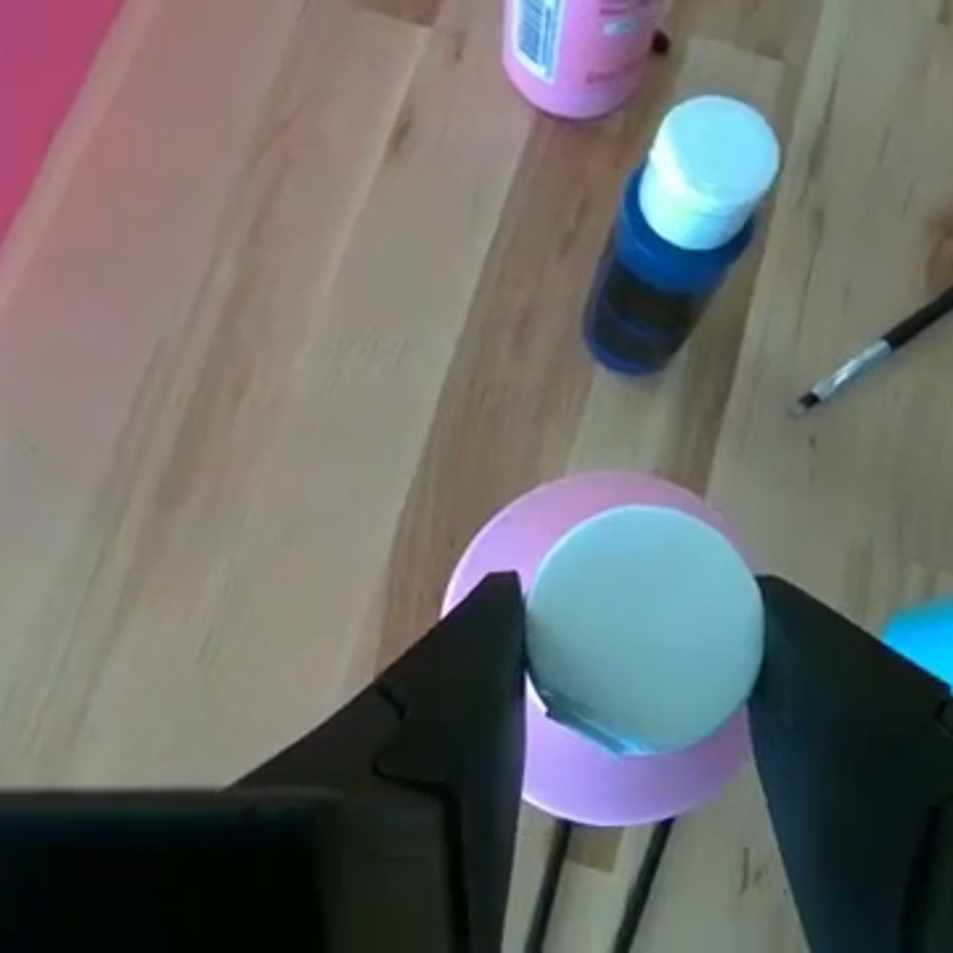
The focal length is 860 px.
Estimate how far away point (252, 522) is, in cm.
25.3
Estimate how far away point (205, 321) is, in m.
0.266
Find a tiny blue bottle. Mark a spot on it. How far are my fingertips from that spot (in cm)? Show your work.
Where the fingertips would meet: at (638, 634), depth ≈ 11.0 cm
Tiny blue bottle: at (665, 252), depth ≈ 20.3 cm
Forward = object depth - fingertip depth = 20.3 - 11.0 = 9.3 cm
Right of the fingertips ≈ 1.5 cm
Down from the fingertips ≈ -7.4 cm
Straight-line distance = √(forward² + right² + down²) = √(9.3² + 1.5² + (-7.4)²) = 12.0 cm
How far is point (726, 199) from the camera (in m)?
0.182
